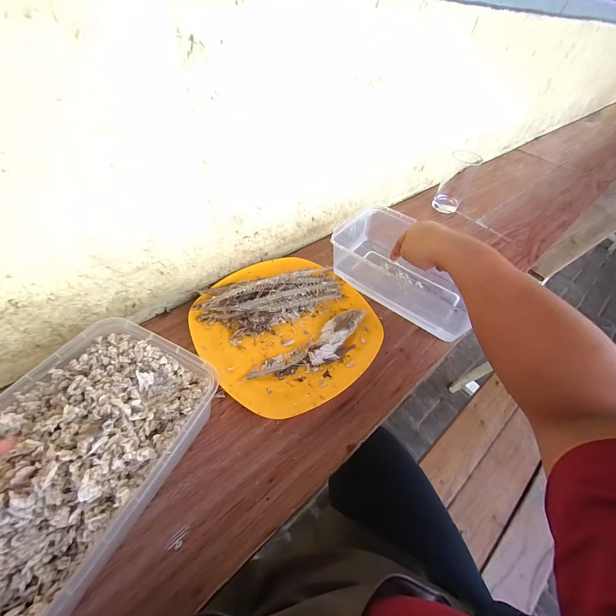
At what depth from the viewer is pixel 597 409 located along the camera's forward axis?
0.236m

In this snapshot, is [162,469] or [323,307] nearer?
[162,469]

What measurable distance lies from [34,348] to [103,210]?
0.616 ft

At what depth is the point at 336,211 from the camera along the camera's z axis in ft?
1.805

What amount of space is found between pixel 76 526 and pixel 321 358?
0.890ft

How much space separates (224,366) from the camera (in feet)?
1.176

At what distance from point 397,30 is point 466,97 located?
1.123ft

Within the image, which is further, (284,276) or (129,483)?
(284,276)

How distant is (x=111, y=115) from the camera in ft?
0.796

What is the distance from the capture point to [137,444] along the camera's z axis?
0.805 feet

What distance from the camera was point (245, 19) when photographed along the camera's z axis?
0.863 ft

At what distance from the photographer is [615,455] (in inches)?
8.18

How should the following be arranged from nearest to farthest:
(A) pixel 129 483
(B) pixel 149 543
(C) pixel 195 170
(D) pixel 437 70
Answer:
(A) pixel 129 483 → (B) pixel 149 543 → (C) pixel 195 170 → (D) pixel 437 70

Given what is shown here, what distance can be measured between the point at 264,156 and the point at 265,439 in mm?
350

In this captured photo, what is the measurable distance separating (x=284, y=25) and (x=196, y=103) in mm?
121

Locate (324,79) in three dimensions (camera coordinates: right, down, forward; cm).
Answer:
(2.0, -28.7, 35.6)

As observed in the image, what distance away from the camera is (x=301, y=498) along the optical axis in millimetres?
287

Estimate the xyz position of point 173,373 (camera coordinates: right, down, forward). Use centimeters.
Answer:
(-13.9, 6.8, 29.2)

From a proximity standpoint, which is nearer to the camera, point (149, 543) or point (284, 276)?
point (149, 543)

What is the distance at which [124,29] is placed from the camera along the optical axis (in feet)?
0.714

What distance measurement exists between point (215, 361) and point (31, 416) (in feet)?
0.557

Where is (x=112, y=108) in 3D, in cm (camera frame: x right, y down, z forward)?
(-16.6, -17.0, 24.0)

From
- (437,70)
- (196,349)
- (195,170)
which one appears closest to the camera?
(195,170)
